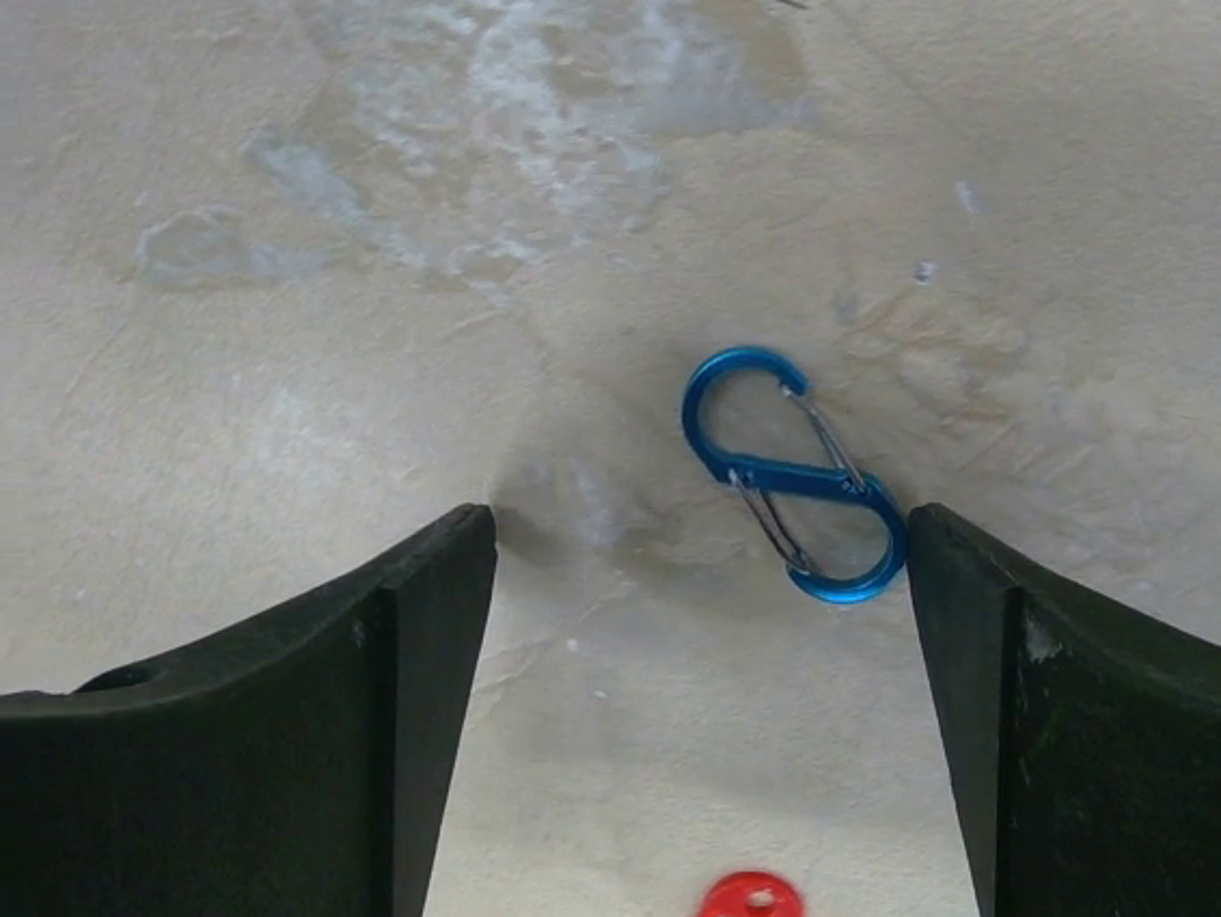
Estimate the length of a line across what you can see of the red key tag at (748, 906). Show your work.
Physical span ~ 2.2 cm
Opposite edges: (700, 906), (803, 906)
Apparent span = 803 - 700 = 103 px
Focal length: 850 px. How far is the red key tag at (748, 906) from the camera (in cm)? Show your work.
Depth = focal length * physical span / apparent span = 850 * 2.2 / 103 = 18.2 cm
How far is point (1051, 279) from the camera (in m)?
0.139
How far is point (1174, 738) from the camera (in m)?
0.065
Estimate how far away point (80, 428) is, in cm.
15.4
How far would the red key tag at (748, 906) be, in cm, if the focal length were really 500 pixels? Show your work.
Depth = focal length * physical span / apparent span = 500 * 2.2 / 103 = 10.7 cm
